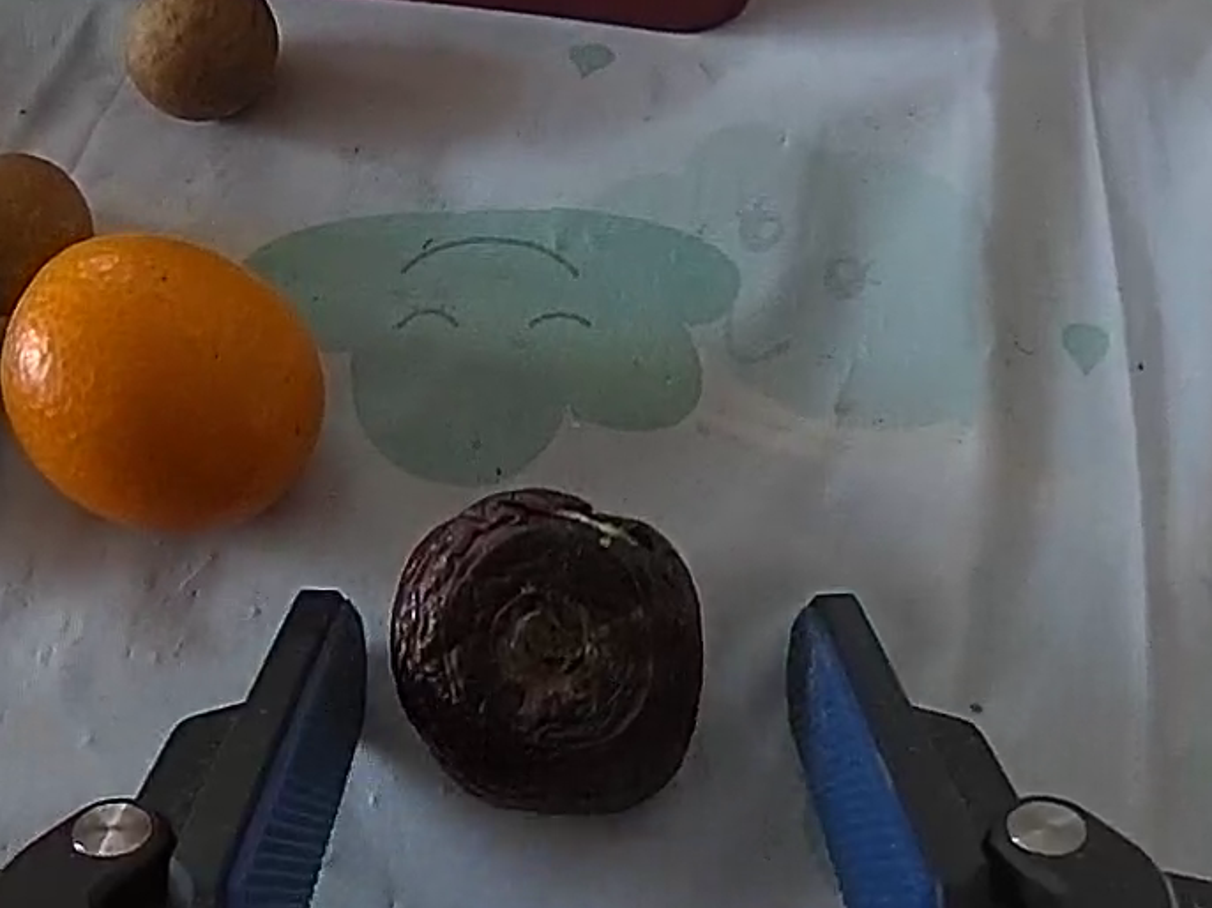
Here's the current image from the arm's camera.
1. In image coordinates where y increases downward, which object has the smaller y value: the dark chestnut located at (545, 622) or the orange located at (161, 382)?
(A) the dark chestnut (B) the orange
B
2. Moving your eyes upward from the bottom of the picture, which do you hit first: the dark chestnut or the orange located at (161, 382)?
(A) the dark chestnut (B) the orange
A
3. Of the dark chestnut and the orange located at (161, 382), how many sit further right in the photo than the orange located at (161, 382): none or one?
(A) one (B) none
A
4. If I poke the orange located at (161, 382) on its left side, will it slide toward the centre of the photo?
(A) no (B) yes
B
